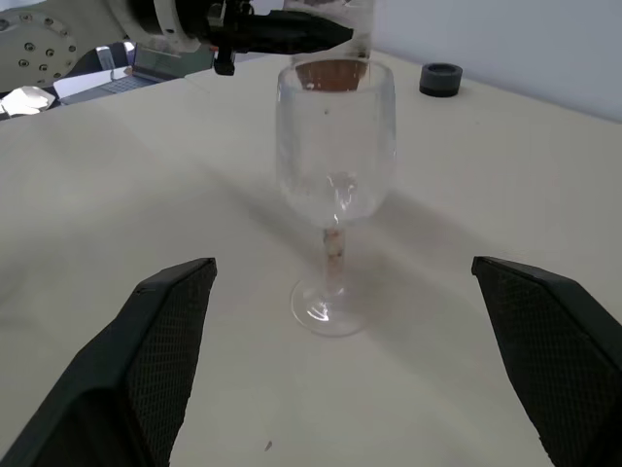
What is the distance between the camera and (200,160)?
1.593 feet

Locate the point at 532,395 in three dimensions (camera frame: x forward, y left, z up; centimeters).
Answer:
(7.7, -4.6, -3.3)

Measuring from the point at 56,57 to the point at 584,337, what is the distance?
13.51 inches

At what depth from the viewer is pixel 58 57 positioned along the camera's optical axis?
10.82 inches

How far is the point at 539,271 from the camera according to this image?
81 mm

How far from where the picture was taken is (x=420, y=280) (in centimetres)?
31.9

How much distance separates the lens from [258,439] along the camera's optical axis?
222 millimetres

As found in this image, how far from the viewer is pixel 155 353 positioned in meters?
0.065

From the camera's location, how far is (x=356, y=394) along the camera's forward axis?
24.4 centimetres

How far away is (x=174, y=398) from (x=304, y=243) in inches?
11.26

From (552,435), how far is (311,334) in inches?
8.54

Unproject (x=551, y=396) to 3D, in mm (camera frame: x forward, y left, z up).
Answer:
(71, -46, -31)

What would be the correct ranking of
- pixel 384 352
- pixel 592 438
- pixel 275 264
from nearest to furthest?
1. pixel 592 438
2. pixel 384 352
3. pixel 275 264

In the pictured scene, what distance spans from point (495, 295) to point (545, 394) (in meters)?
0.026

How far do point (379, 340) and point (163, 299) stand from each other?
0.754ft

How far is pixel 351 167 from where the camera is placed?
0.198 metres

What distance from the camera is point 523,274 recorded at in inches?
3.21

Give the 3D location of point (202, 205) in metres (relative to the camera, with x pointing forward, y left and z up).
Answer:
(0.408, 0.111, 0.028)

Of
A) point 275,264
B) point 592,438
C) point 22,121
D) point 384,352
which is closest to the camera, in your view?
point 592,438

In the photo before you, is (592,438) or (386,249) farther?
(386,249)

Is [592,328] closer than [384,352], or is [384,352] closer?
[592,328]

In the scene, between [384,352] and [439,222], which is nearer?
[384,352]

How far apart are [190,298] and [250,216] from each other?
0.312 m
